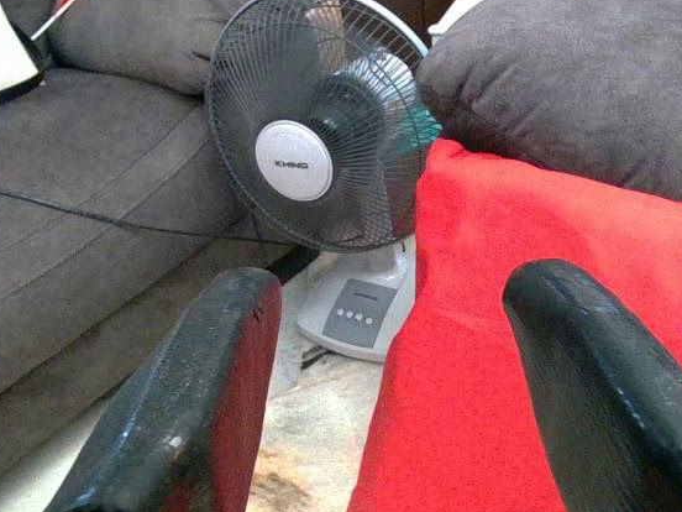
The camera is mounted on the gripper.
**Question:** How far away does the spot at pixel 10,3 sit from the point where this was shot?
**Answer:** It's roughly 0.903 metres from the lens.

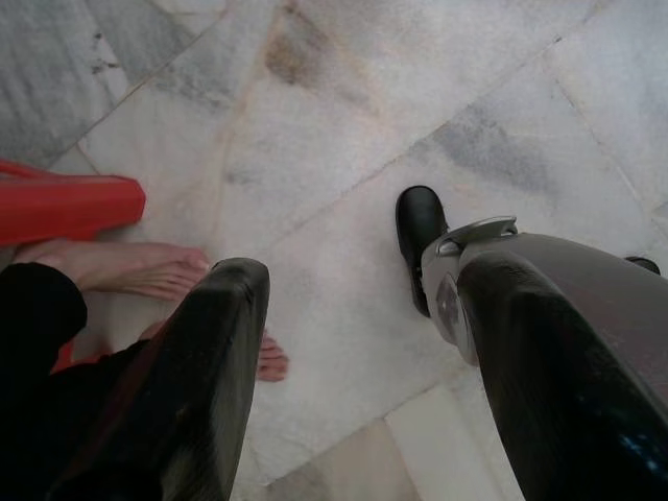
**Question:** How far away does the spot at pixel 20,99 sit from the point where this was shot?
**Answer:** It's roughly 0.662 metres from the lens.

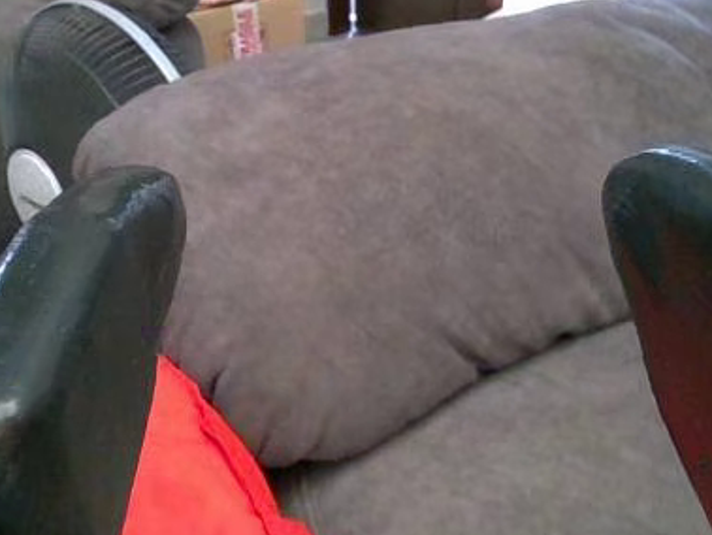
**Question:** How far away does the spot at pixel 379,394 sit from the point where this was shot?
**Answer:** It's roughly 0.414 metres from the lens.

